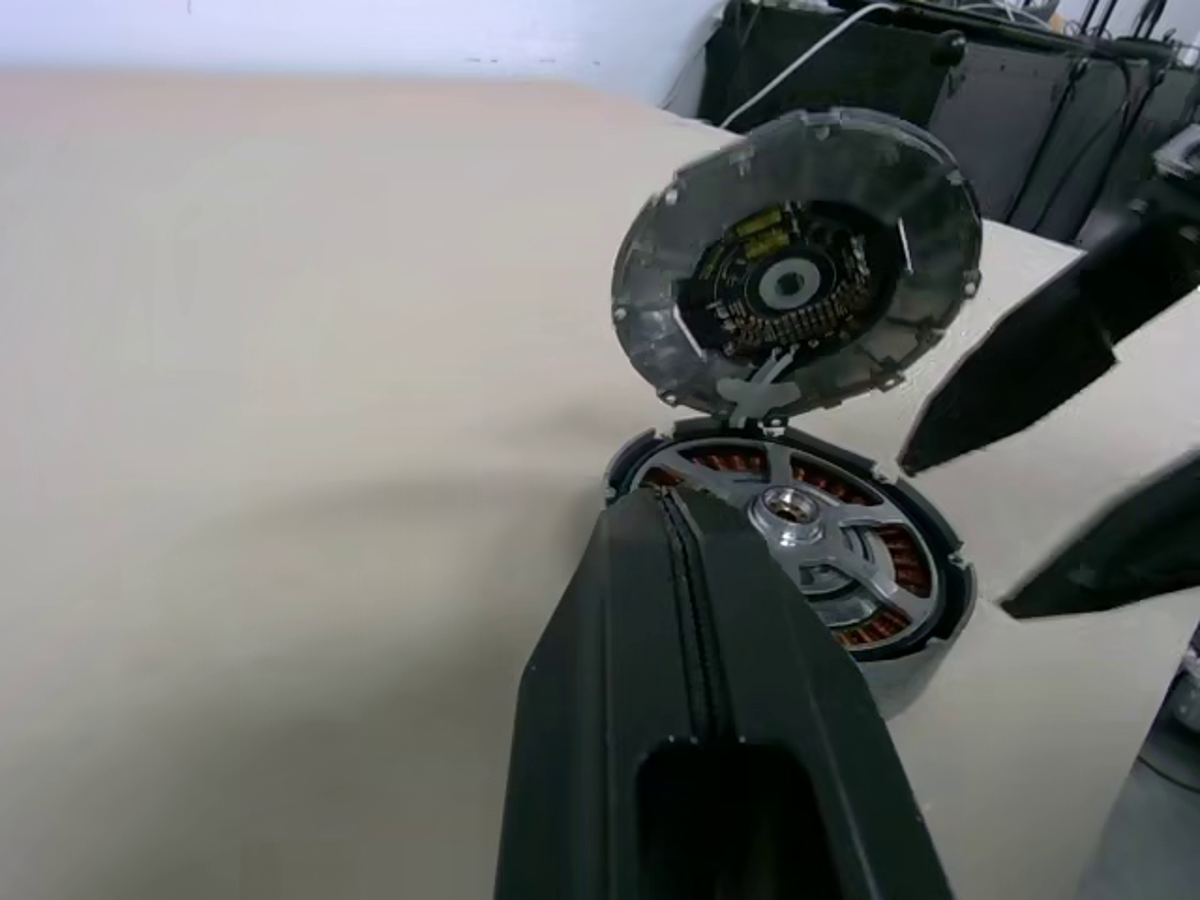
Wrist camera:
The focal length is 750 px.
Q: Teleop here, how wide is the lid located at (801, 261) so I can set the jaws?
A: 8.2 cm
